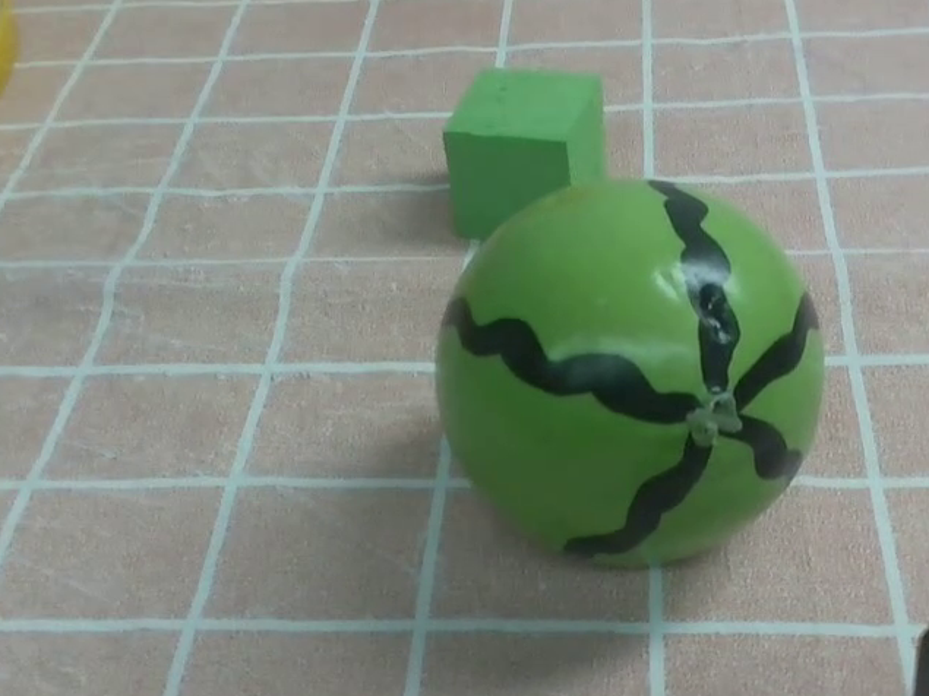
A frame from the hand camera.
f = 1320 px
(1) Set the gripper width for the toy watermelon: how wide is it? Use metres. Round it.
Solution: 0.07m
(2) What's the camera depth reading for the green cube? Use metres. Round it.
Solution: 0.34m
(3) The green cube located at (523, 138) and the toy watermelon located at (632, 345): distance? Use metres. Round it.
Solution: 0.13m
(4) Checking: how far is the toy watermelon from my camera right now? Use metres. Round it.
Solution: 0.22m
